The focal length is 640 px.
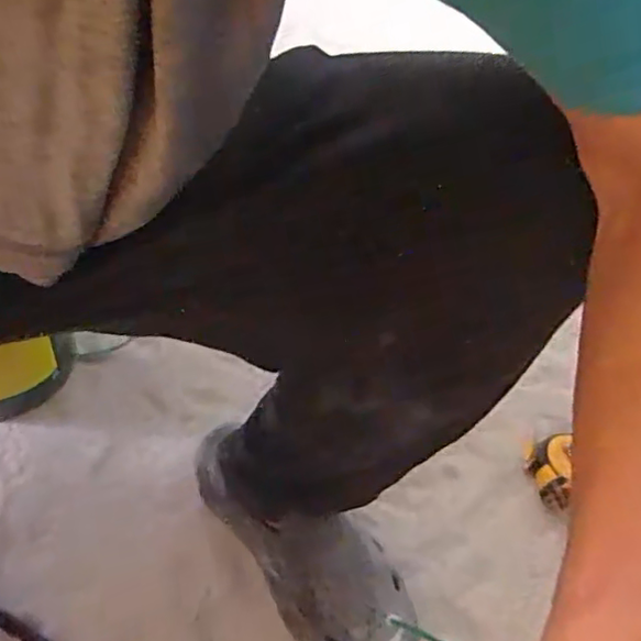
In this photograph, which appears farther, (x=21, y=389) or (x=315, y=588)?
(x=21, y=389)

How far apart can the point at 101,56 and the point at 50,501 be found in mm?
563

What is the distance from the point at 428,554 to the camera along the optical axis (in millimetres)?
699

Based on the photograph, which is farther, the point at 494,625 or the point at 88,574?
the point at 494,625

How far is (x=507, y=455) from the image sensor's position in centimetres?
77.1

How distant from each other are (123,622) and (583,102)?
56.9 centimetres

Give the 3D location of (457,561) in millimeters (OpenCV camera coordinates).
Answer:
(138, 250, 704)

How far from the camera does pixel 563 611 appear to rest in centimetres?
23.7

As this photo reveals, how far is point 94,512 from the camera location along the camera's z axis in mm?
644

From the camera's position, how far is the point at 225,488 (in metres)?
0.61

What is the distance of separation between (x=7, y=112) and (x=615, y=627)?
0.890 ft

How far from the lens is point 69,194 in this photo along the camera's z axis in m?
0.24

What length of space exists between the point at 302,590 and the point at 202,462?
0.532 ft

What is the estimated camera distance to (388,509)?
0.71 metres

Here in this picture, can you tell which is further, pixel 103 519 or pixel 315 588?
pixel 103 519

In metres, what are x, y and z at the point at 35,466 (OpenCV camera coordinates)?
(-0.308, 0.158, 0.663)

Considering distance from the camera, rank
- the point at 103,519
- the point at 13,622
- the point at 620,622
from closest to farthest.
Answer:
the point at 620,622 < the point at 13,622 < the point at 103,519

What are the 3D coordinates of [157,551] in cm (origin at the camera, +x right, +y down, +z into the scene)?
(-16.5, 23.0, 63.3)

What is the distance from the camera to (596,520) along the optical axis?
0.778 feet

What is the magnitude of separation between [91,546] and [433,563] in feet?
1.15

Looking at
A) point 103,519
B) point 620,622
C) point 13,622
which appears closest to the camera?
point 620,622

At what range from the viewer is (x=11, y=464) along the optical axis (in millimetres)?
659

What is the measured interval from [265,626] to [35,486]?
0.27 meters
